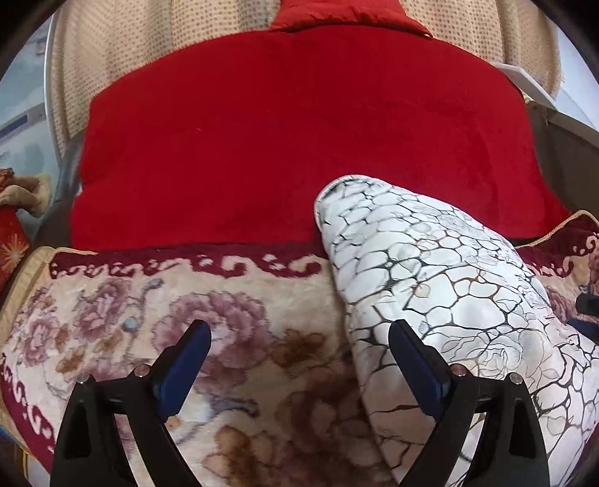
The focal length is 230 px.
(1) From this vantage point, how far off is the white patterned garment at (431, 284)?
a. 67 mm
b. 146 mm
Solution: b. 146 mm
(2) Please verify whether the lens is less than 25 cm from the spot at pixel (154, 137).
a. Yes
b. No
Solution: b. No
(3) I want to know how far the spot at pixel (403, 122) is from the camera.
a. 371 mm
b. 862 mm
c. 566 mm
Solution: a. 371 mm
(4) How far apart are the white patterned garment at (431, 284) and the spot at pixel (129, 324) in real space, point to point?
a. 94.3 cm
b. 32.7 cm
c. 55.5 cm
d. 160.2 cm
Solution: b. 32.7 cm
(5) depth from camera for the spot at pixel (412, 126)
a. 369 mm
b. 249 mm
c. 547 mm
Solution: a. 369 mm
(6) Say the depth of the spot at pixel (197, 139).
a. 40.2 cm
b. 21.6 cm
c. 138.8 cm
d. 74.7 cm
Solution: a. 40.2 cm
